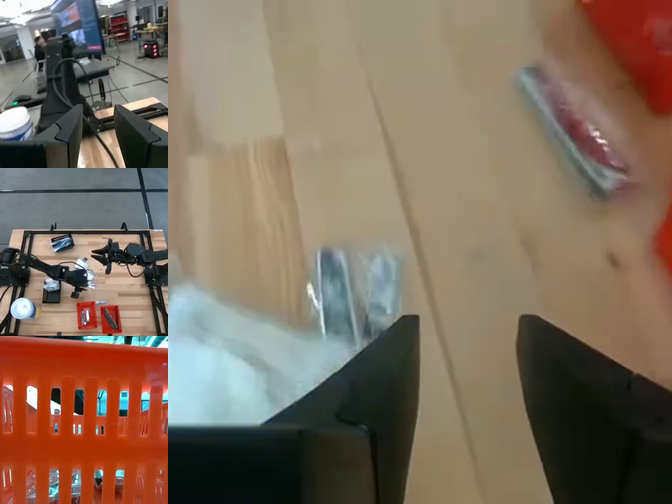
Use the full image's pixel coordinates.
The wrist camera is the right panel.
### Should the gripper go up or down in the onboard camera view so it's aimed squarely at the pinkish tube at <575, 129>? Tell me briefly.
Up in the wrist-cam view.

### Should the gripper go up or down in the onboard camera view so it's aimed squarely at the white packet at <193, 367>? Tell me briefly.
Down in the wrist-cam view.

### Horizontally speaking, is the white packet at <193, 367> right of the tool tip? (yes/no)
no

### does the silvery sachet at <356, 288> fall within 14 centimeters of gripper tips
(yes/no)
yes

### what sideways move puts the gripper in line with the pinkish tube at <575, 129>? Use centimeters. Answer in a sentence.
It comes to 5.3 centimeters right.

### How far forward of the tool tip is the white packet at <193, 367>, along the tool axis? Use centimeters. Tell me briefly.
Looks like 4.0 centimeters.

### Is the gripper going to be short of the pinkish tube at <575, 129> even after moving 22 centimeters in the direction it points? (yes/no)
no

